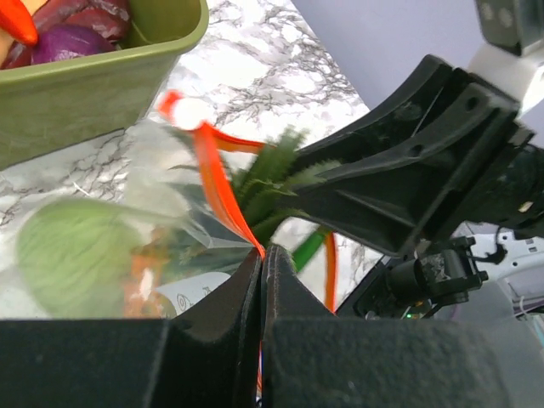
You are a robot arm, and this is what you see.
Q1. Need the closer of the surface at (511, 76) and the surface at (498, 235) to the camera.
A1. the surface at (511, 76)

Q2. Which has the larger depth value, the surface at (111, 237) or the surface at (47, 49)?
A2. the surface at (111, 237)

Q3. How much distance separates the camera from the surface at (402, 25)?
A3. about 69.0 centimeters

